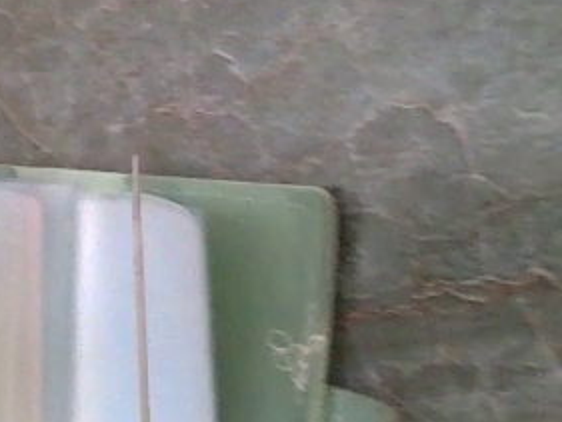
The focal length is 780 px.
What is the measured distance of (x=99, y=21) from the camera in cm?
20.1

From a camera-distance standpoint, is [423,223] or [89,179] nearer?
[423,223]

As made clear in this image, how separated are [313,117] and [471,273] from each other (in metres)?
0.05

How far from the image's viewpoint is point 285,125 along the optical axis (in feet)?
0.57

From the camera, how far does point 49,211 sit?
20.0cm

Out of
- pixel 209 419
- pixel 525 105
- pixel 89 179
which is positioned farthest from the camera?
pixel 89 179

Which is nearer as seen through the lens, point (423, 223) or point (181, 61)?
point (423, 223)

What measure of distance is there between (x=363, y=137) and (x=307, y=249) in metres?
0.03

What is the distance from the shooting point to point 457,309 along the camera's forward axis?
0.505 feet

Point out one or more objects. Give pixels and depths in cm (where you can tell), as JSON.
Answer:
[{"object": "edge-on credit card", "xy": [143, 361]}, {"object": "open card holder", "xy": [281, 301], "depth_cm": 17.3}]

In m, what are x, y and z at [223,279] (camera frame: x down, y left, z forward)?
(0.016, 0.014, 0.180)

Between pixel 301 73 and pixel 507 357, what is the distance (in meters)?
0.07

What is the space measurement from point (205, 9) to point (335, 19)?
34 mm

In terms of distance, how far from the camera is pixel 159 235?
0.564 feet

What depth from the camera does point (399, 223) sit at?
160mm

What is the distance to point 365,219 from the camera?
0.16 m

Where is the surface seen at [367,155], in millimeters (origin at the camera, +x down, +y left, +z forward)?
(-11, -17, 163)

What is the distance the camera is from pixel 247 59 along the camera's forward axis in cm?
17.8
